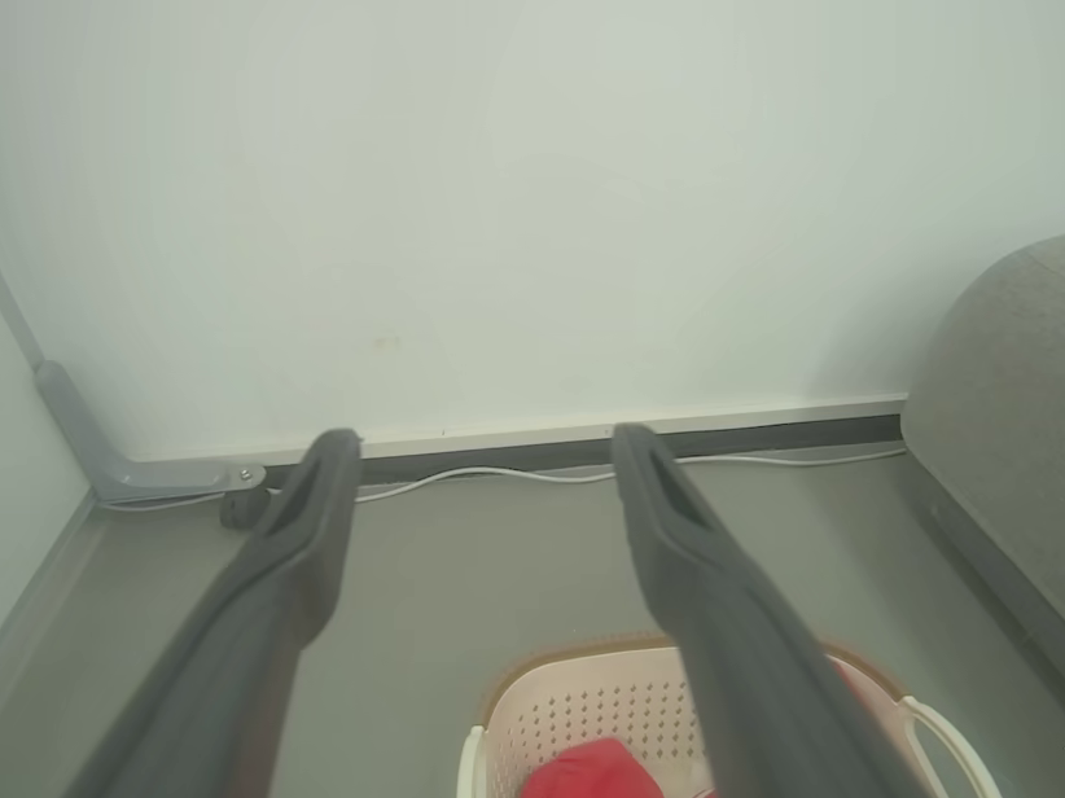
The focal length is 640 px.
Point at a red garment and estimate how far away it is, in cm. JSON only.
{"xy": [587, 792], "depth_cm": 46.4}
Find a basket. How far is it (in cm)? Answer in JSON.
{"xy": [575, 709], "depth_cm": 49.4}
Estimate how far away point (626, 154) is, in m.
0.645
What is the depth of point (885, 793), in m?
0.052
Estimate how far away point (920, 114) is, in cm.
63.3
